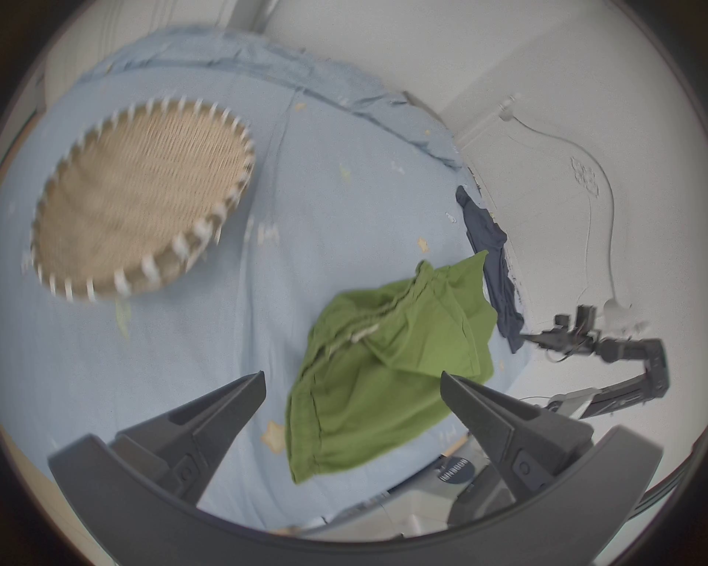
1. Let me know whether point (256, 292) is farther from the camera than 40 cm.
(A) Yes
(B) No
B
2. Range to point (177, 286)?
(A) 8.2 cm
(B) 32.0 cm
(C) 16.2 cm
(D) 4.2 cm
C
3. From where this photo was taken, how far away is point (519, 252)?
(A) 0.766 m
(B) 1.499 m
A
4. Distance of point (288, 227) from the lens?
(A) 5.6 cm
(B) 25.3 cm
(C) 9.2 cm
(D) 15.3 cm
B
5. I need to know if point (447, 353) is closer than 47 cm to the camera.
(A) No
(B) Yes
B
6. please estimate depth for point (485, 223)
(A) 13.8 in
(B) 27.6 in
B
